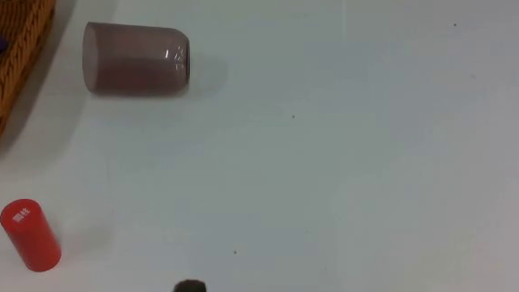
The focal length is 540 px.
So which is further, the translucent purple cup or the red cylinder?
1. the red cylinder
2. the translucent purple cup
2. the translucent purple cup

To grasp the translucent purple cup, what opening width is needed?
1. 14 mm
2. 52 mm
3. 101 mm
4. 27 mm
3. 101 mm

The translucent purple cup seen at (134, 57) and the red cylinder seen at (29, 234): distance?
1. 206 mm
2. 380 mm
1. 206 mm

